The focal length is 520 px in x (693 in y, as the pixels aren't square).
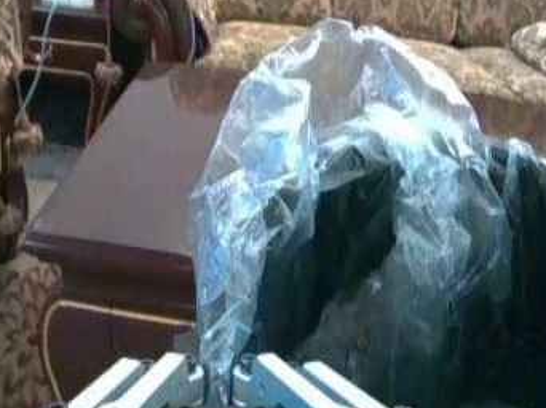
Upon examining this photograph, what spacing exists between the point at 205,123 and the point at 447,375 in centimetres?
93.2

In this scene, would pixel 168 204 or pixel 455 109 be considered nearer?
pixel 455 109

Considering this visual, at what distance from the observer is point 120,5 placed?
179.3cm

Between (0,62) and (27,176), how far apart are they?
2.512ft

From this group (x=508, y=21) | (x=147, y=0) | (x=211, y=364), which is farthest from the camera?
(x=508, y=21)

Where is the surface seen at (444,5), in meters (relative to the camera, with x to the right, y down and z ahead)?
(0.734, -0.657, 2.391)

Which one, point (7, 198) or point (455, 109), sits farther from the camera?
point (7, 198)

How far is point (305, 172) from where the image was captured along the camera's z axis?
0.199 m

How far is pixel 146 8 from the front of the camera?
1799 mm

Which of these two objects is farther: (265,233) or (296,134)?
(296,134)

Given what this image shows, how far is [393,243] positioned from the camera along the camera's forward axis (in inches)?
8.65

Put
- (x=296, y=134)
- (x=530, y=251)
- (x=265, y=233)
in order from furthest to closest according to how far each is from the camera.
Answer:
(x=530, y=251) → (x=296, y=134) → (x=265, y=233)

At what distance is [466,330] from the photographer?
232mm

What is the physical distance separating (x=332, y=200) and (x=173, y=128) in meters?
0.899

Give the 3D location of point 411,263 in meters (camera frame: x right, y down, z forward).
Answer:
(0.053, 0.017, 0.218)

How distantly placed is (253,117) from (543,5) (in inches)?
99.02

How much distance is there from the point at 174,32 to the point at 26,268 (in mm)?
808

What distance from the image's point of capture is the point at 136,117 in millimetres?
1082

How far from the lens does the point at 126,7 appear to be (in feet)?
5.886

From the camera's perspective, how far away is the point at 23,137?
142.7cm

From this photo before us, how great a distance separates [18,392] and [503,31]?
7.199ft

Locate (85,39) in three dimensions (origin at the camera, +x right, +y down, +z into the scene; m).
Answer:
(-0.729, -0.483, 1.904)

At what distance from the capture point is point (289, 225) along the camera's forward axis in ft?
0.612
